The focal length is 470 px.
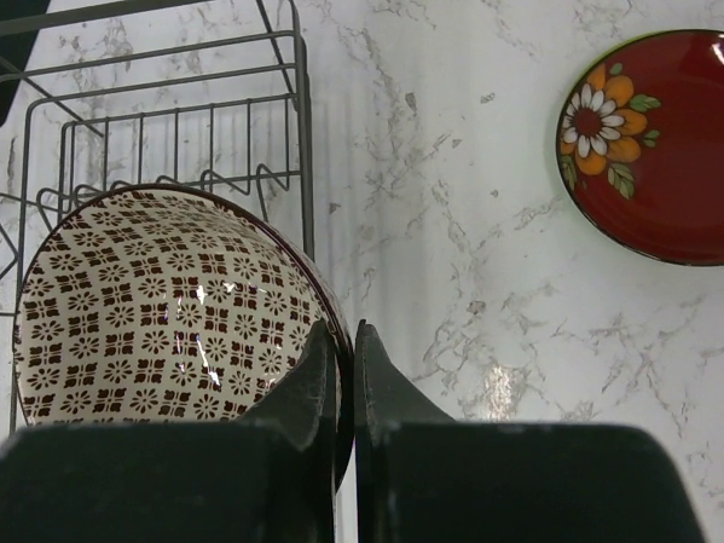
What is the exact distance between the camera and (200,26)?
0.396 m

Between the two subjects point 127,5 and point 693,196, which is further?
point 693,196

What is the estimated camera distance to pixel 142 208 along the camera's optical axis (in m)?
0.139

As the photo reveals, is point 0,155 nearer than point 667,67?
No

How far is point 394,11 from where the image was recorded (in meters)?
0.369

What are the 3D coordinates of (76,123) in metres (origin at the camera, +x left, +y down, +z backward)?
(0.249, -0.129, -0.403)

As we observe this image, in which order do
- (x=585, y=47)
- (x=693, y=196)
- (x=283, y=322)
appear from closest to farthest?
(x=283, y=322) < (x=693, y=196) < (x=585, y=47)

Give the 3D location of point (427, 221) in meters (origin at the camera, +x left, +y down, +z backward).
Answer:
(-0.047, -0.036, -0.346)

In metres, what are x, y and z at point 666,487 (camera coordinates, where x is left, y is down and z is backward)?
(-0.021, 0.015, -0.032)

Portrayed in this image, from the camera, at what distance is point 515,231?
335 mm

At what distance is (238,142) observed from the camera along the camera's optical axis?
37.7 centimetres

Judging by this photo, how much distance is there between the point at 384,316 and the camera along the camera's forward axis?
342mm

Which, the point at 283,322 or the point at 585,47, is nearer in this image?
the point at 283,322

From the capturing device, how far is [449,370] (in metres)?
0.331

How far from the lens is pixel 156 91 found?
0.396 m

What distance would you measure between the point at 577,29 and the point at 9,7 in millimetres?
499

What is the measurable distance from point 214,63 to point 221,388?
312mm

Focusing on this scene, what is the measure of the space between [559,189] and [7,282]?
452 millimetres

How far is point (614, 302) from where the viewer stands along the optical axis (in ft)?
1.047

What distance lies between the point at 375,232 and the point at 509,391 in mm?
145

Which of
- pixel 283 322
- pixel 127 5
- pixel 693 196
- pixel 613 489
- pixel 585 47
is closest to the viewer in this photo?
pixel 613 489

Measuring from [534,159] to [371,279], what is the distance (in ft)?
0.478

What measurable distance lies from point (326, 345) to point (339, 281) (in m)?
0.229
